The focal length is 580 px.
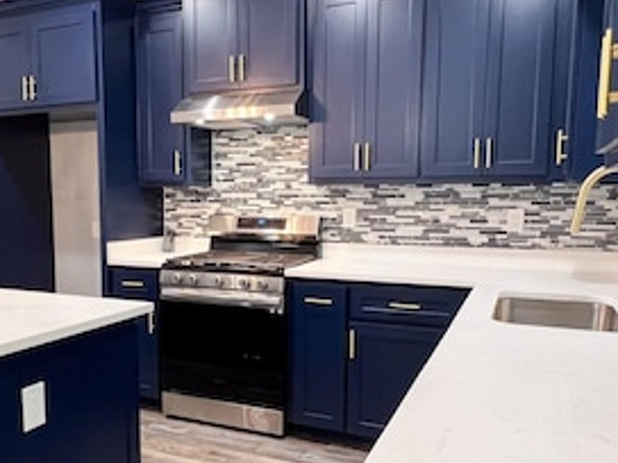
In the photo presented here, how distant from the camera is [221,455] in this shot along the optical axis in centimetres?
276

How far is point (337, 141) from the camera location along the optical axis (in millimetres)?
3185

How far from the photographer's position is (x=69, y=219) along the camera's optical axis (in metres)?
4.15

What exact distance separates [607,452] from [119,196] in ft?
10.2

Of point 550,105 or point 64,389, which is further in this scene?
point 550,105

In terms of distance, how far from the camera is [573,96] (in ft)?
8.84

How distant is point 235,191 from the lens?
3.67 metres

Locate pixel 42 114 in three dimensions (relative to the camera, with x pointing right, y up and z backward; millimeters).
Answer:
(-1844, 783, -3865)

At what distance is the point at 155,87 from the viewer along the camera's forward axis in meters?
3.54

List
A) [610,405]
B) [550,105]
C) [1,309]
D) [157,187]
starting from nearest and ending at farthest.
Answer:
1. [610,405]
2. [1,309]
3. [550,105]
4. [157,187]

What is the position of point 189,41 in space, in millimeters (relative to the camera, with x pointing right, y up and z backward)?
(-700, 1055, -3323)

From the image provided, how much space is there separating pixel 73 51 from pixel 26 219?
4.27 feet

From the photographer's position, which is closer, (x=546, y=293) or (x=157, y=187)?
(x=546, y=293)

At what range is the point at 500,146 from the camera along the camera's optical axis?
2.95 m

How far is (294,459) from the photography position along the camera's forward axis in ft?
9.04

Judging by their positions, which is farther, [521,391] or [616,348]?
[616,348]

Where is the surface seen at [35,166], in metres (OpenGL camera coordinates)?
(-2.00, 0.45, -4.05)

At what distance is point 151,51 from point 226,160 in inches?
31.1

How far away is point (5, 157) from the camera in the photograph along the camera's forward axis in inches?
150

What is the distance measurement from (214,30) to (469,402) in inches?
109

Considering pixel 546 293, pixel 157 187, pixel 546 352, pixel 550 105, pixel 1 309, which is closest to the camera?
pixel 546 352

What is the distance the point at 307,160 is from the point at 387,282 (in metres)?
0.96

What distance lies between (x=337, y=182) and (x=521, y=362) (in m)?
2.07
